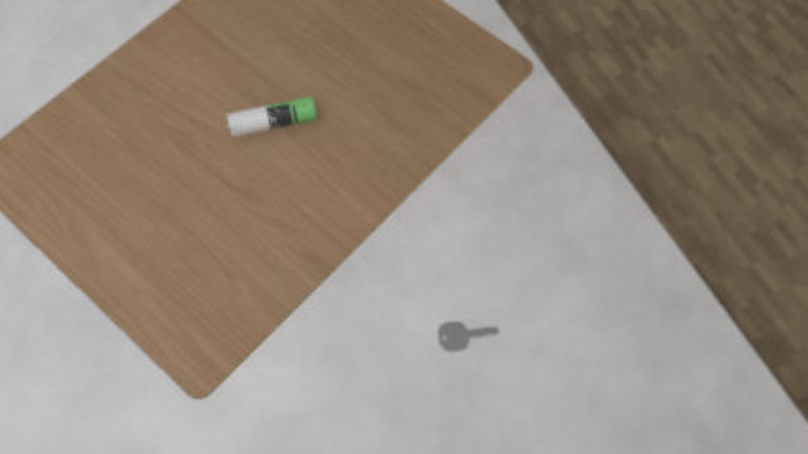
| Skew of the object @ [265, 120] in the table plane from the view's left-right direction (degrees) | 16 |
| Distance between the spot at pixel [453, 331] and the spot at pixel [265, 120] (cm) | 21 |
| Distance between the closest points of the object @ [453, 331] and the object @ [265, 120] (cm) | 18 |
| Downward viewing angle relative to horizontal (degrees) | 63 |
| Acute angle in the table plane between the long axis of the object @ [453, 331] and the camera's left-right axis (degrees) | 10 |
